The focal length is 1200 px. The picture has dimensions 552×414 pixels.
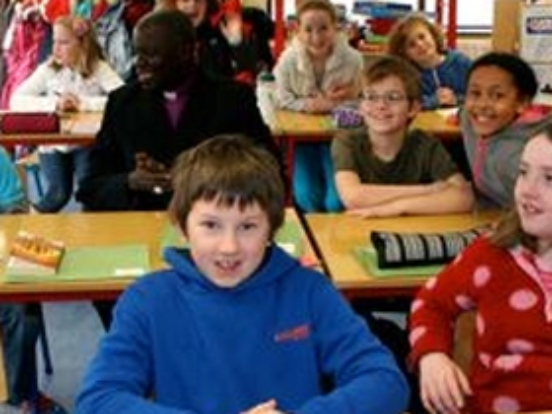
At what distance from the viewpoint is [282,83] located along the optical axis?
559 centimetres

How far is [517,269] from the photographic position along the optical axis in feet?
7.53

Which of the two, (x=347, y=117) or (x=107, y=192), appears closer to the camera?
(x=107, y=192)

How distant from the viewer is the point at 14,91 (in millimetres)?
5692

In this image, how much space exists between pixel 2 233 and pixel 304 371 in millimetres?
1533

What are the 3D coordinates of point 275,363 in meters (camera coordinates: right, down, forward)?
(0.00, 0.27, 2.06)

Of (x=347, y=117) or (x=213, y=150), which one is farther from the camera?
(x=347, y=117)

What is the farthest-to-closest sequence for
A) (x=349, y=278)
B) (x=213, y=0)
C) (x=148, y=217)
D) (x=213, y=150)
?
(x=213, y=0) → (x=148, y=217) → (x=349, y=278) → (x=213, y=150)

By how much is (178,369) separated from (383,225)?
4.76 ft

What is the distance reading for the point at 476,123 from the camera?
3.50m

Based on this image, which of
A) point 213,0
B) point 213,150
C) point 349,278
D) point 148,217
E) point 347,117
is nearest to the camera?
point 213,150

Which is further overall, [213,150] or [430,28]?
[430,28]

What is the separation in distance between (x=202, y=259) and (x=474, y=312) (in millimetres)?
624

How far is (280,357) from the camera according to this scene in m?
2.06

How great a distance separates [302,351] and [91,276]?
1.00 m

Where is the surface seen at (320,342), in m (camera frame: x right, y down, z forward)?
(0.08, 0.24, 2.08)

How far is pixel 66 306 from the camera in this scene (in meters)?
5.01

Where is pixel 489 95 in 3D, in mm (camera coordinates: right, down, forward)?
(617, -322, 3437)

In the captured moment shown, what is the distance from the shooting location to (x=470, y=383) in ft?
7.77

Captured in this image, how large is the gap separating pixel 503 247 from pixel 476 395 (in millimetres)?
302

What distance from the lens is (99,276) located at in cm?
295

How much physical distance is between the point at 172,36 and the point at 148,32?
0.23 ft

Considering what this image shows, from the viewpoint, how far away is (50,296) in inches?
116
